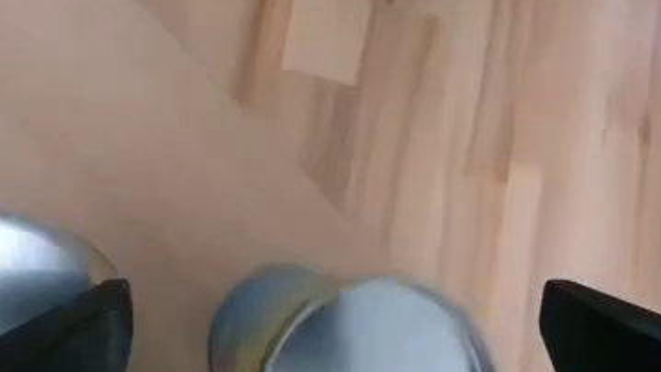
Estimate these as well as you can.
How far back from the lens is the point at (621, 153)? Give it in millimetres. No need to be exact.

359

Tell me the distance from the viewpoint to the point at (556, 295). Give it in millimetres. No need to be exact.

108

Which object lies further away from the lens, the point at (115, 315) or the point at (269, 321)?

point at (269, 321)

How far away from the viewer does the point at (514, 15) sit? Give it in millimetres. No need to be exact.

343

